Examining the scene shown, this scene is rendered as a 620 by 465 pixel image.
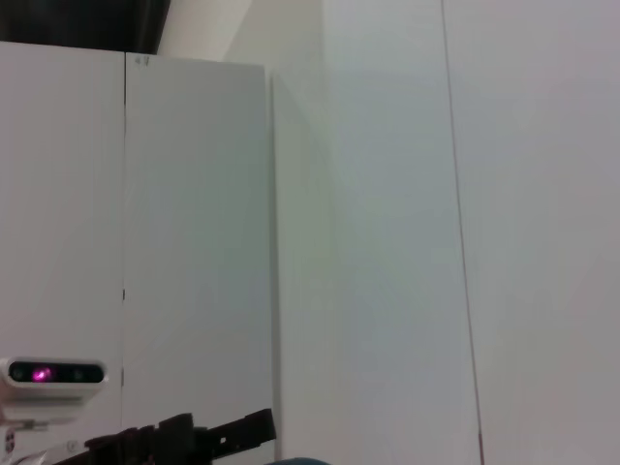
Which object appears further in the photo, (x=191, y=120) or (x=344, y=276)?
(x=191, y=120)

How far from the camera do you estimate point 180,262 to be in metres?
1.306

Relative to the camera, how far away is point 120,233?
1282 mm

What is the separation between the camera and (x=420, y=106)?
0.771 meters

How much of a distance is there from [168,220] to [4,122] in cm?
38.8

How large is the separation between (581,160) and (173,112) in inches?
38.21

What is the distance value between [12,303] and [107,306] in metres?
0.187

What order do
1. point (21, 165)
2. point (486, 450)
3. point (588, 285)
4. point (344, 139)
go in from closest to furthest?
point (588, 285), point (486, 450), point (344, 139), point (21, 165)

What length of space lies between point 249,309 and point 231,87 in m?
0.507

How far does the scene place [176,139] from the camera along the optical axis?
131.2 cm

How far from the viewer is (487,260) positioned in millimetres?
660

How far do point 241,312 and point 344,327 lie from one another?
40.7cm

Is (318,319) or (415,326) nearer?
(415,326)

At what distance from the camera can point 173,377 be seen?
1.294 m

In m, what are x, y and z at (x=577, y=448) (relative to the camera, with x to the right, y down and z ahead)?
(0.243, 0.199, 0.551)

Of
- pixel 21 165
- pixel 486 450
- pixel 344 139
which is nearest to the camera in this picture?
pixel 486 450

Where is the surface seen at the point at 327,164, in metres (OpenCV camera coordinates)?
(0.021, -0.124, 1.032)

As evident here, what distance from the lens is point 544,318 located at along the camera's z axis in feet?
1.921

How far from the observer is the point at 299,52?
3.750 ft

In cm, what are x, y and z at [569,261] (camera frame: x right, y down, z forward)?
(23.9, 2.5, 56.0)

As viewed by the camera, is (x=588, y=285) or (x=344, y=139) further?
(x=344, y=139)

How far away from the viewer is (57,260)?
125.3 cm

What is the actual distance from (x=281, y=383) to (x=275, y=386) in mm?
36
